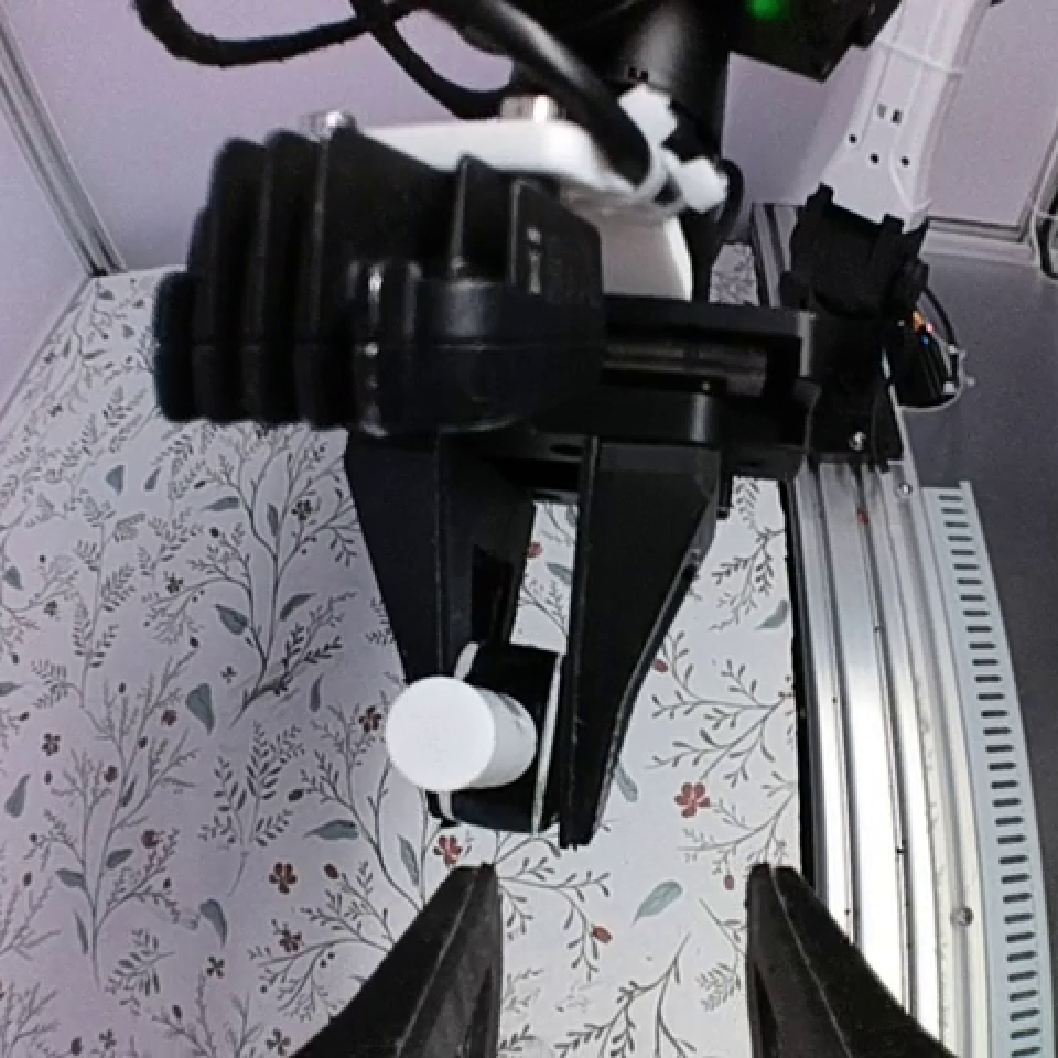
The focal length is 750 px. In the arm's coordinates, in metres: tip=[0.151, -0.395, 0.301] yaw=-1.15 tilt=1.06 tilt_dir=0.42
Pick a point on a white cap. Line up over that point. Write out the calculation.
White cap: at (459, 737)
Going straight down, the gripper lands at: (627, 960)
Error right in the picture ≈ -0.021 m
Error up in the picture ≈ 0.019 m
Picture right, in the arm's axes = (cos(yaw), sin(yaw)) = (cos(-1.15), sin(-1.15)) = (0.408, -0.913)
Picture up, in the arm's axes = (-sin(yaw), cos(yaw)) = (0.913, 0.408)
Move = error right × picture right + error up × picture up = -0.021 × (0.408, -0.913) + 0.019 × (0.913, 0.408) = (0.009, 0.027) m
Goal = tip + move = (0.151, -0.395) + (0.009, 0.027) = (0.160, -0.368) m
Distance to move = √(0.009² + 0.027²) = 0.028 m
Lined up to begin with (within 0.02 m)? 0.028 ≥ 0.02, so no
